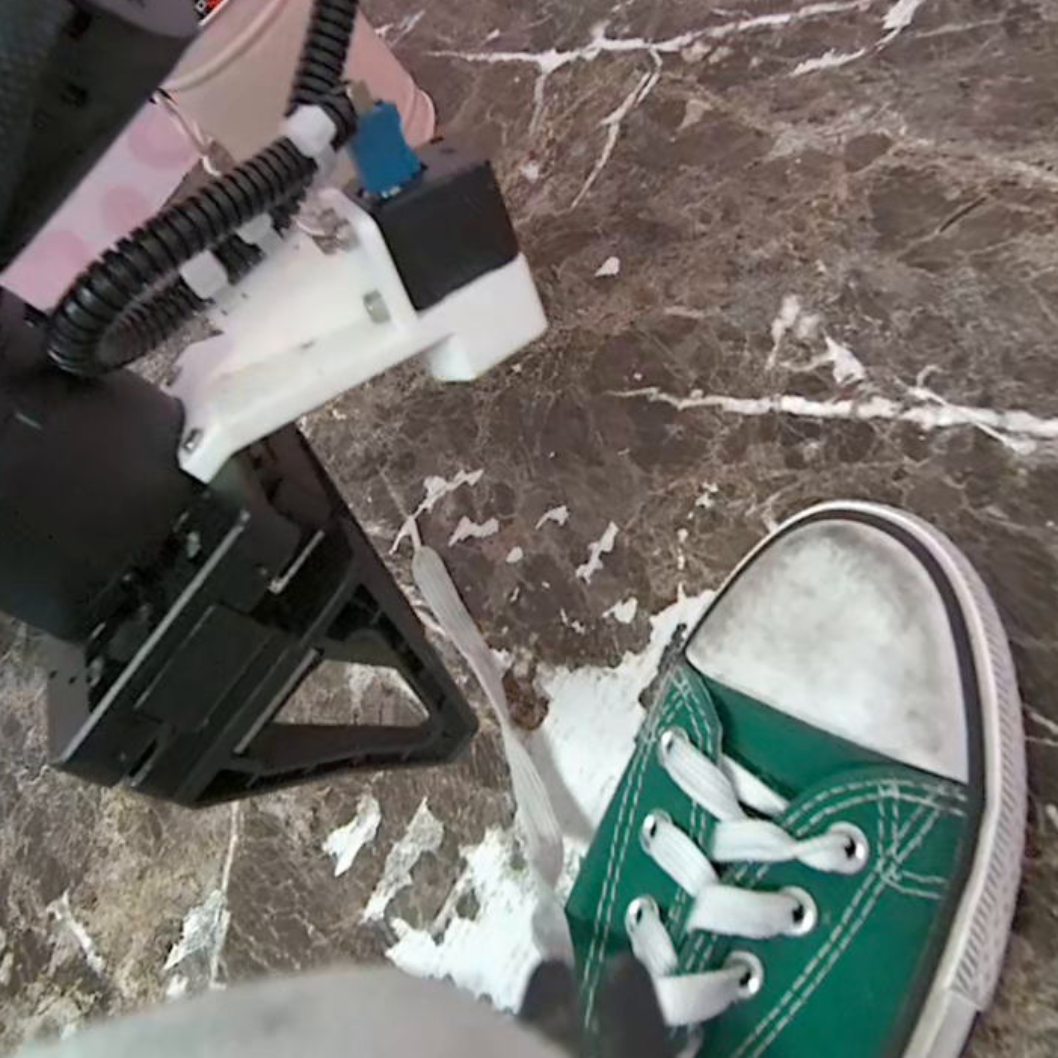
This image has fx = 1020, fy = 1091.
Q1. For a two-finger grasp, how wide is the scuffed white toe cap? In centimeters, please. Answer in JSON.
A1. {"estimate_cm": 5.7}

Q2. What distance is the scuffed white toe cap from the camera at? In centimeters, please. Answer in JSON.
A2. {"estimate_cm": 23.6}

